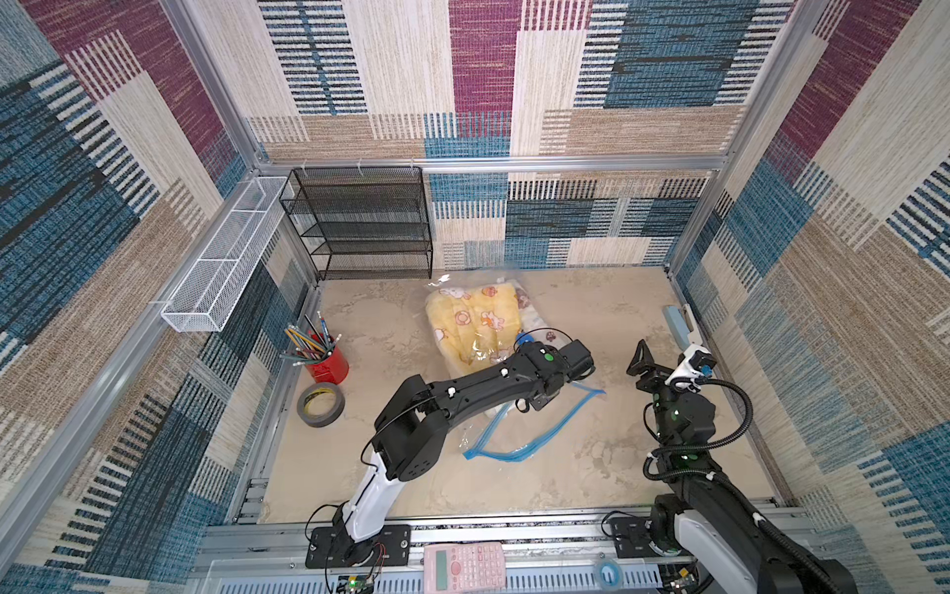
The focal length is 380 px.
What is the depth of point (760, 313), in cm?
88.6
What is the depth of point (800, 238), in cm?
76.7
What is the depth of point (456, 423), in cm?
50.9
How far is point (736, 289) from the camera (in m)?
0.969
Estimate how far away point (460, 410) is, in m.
0.514
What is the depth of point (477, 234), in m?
1.163
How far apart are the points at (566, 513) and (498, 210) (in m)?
0.793
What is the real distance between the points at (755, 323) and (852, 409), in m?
0.274
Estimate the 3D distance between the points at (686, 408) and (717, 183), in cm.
68.2
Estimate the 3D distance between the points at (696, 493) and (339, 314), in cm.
97.4
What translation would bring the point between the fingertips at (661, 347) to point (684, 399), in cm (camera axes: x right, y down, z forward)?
-4.7, 6.9, -17.4
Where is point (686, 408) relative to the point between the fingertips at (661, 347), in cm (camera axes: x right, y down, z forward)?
-4.9, 8.3, -18.4
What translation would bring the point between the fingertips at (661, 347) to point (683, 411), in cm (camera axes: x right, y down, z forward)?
-5.6, 8.7, -18.8
